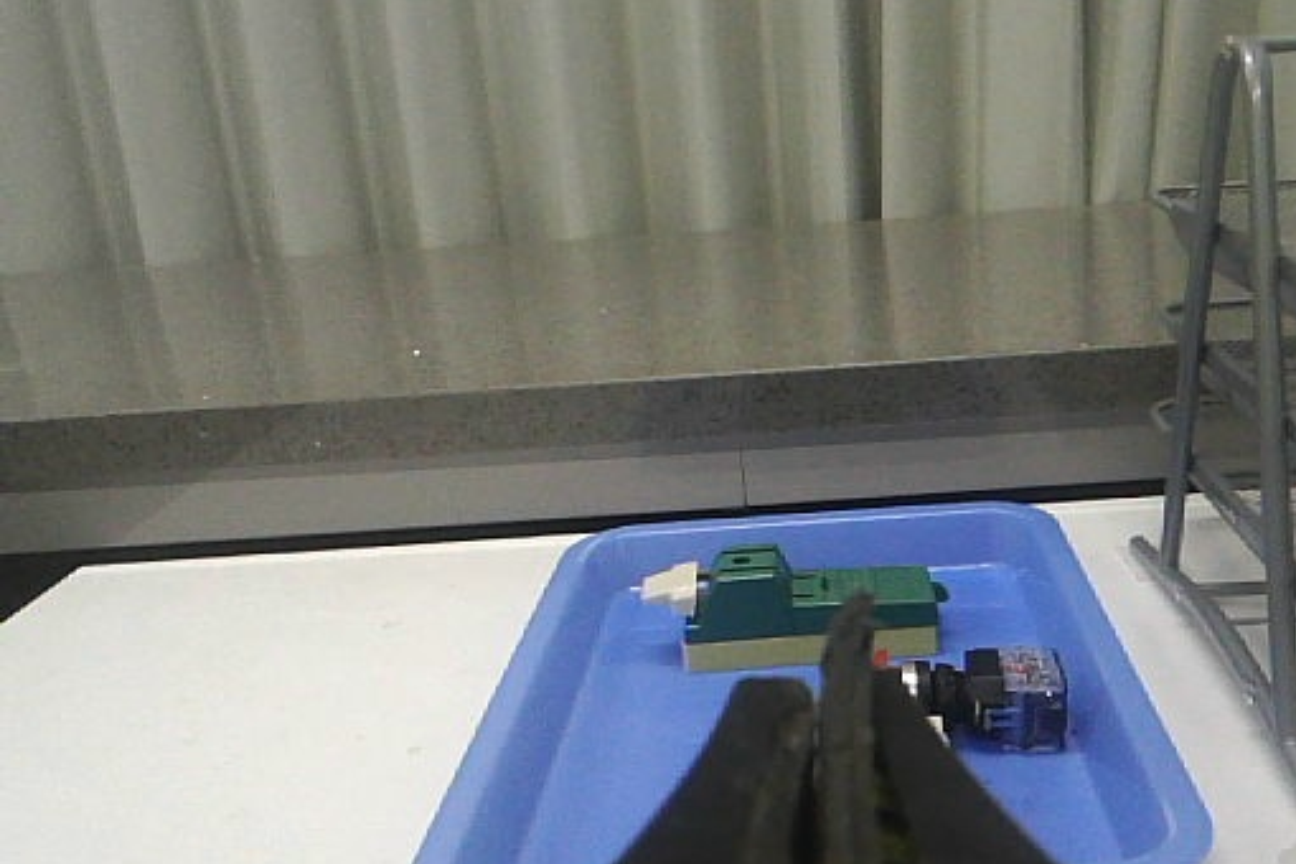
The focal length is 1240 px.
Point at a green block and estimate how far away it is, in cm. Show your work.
Pixel: (811, 613)
Opposite edges: (691, 612), (947, 592)
Size in pixels = √((947 − 691)² + (612 − 592)²) = 257 px
True size ≈ 12.2 cm
Depth = focal length × true size / size in pixels = 1240 × 12.2 / 257 = 58.9 cm
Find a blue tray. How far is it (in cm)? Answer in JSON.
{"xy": [588, 753], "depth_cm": 52.0}
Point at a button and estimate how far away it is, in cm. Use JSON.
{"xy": [989, 689], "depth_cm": 49.5}
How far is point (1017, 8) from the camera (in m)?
1.119
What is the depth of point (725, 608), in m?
0.570
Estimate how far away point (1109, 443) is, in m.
0.752
